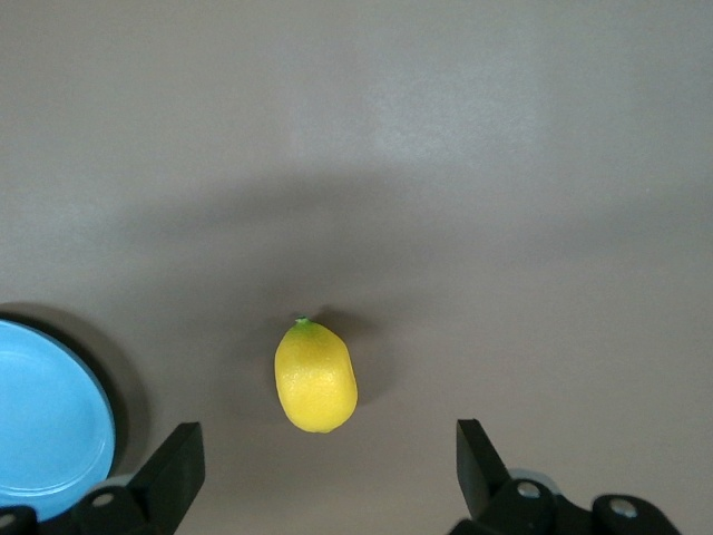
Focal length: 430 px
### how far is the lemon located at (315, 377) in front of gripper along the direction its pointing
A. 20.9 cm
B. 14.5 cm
B. 14.5 cm

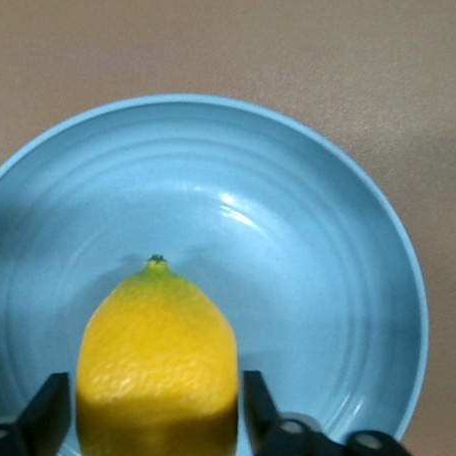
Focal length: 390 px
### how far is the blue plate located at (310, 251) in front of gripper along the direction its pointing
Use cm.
1.0 cm

